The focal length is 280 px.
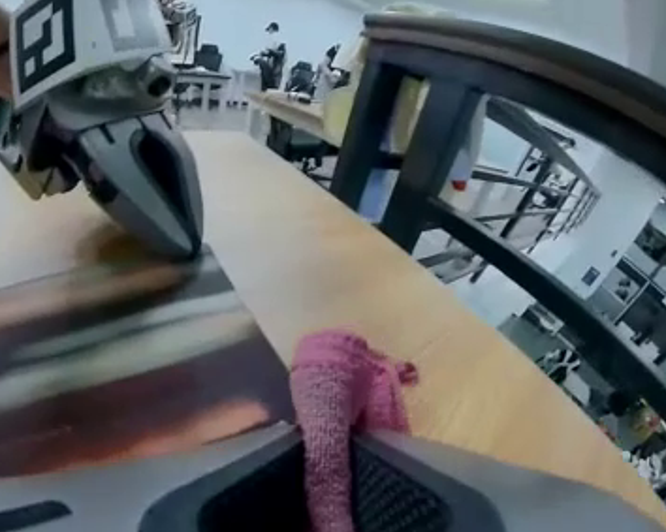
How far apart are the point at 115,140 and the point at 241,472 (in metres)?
0.19

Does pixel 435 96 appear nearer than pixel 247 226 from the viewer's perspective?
No

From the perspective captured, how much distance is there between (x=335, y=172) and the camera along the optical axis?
20.14 inches

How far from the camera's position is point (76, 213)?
0.671ft

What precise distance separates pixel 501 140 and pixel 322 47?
3.72 m

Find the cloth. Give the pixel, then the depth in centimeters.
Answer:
(332, 401), 9.5 centimeters

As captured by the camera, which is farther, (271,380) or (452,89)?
(452,89)

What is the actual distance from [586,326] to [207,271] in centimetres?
36.9

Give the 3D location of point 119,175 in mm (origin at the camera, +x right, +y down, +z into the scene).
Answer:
(-126, -55, 142)

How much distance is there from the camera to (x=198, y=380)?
0.13 metres

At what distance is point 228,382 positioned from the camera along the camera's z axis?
5.14 inches

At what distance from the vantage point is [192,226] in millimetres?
186

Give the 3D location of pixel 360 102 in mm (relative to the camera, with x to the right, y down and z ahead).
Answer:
(45, -269, 434)

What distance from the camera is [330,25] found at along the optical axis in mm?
4667

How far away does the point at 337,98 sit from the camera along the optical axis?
20.99 inches

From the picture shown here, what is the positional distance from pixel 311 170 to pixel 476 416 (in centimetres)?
224.7

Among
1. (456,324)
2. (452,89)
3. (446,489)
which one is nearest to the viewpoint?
(446,489)

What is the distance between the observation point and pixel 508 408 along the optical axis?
160 millimetres
